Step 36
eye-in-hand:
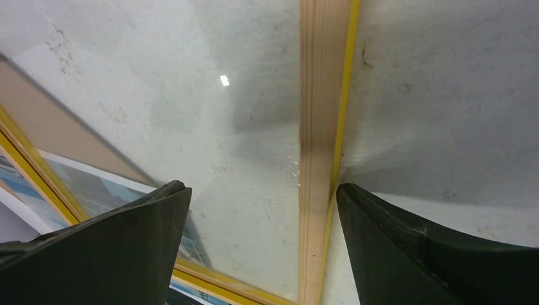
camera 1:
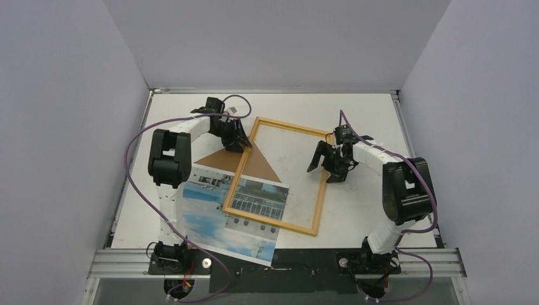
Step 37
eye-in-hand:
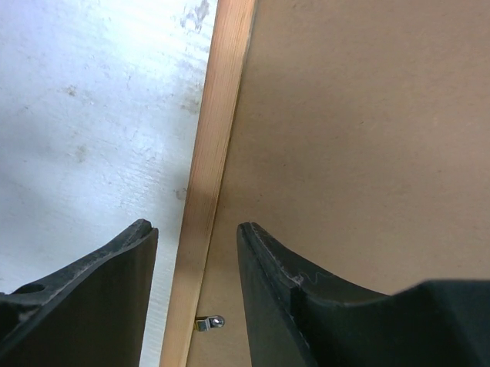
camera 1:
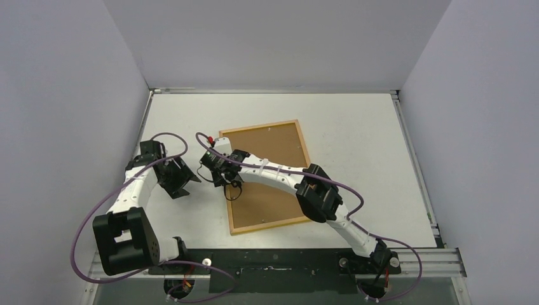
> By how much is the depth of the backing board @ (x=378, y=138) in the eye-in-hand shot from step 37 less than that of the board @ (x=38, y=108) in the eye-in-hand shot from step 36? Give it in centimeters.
8cm
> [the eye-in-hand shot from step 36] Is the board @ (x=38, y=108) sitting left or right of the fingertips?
left
